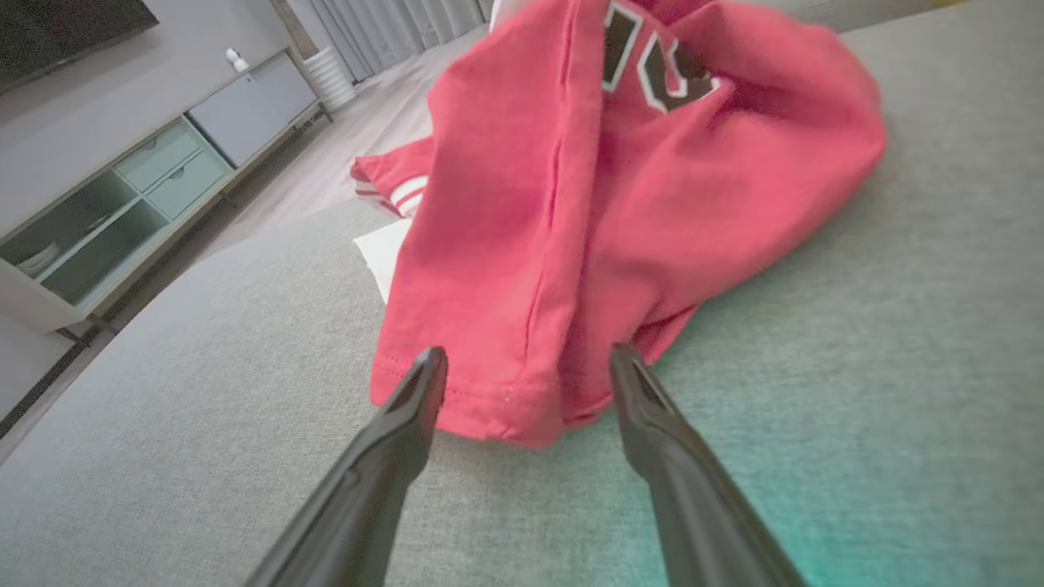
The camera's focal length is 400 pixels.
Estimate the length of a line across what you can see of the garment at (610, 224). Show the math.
Physical span ≈ 11.4 cm
Edge pixels: (464, 54), (690, 318)
Apparent span = √((690 − 464)² + (318 − 54)²) = 348 px
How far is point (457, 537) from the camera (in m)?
0.12
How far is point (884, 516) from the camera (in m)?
0.08
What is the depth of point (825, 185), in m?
0.12
